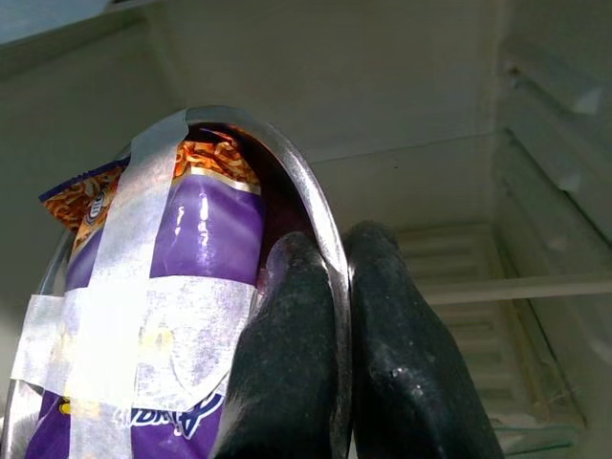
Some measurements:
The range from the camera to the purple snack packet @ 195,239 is 11.2 cm.
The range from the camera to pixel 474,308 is 40.9 cm.
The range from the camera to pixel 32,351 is 15.0 cm.
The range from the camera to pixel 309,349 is 5.9 cm.
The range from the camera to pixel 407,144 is 42.7 cm.
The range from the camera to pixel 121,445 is 10.5 cm.
